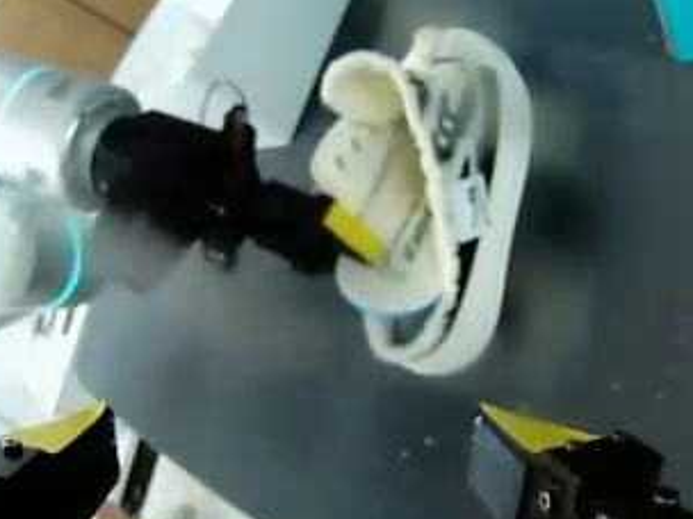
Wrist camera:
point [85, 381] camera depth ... 0.65 m
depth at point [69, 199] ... 0.29 m
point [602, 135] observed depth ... 0.28 m
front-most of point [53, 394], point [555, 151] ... point [555, 151]
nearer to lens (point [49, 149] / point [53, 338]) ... point [49, 149]
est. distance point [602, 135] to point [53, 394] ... 1.29 m
